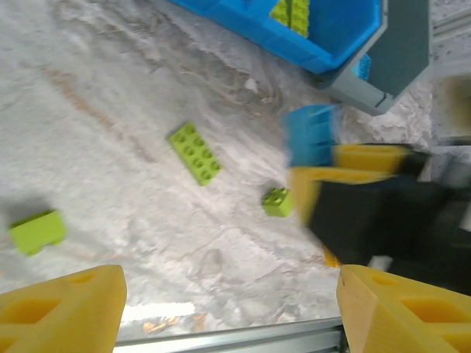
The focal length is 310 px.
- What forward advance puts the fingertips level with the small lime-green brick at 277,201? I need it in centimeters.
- 24 centimeters along the approach axis.
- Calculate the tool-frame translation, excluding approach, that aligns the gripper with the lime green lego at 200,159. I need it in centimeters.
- You'd move 3 centimeters to the left and 6 centimeters down.
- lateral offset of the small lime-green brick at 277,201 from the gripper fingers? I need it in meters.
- 0.06 meters to the right or so.
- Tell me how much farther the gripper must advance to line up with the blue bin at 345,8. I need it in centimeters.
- The blue bin at 345,8 is 36 centimeters ahead.
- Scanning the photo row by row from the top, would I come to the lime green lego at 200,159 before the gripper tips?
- Yes.
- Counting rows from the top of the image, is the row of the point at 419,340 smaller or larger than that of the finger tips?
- The row number is larger for the point at 419,340.
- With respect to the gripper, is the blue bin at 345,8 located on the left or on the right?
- Going by the photo, right.
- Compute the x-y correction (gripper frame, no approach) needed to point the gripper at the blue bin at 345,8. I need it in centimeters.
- To line the gripper up with the blue bin at 345,8 in its own frame, it should move 14 centimeters to the right and 9 centimeters up.
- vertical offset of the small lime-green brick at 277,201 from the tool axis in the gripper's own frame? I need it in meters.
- Move the gripper 0.12 meters down.
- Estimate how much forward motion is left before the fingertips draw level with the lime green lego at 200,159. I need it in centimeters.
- It's 22 centimeters.
